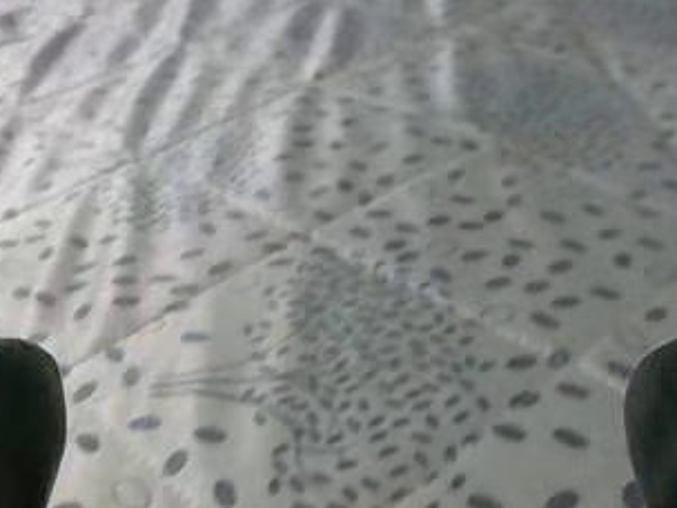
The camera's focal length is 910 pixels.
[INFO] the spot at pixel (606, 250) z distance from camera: 11.5 in.
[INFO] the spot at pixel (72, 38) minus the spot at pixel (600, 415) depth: 11.3 in.
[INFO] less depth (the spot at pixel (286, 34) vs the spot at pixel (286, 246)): The spot at pixel (286, 246).
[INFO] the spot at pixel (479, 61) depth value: 17.1 in.
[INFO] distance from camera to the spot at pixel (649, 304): 10.4 in.
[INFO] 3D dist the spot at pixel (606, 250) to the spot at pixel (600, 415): 3.2 in.
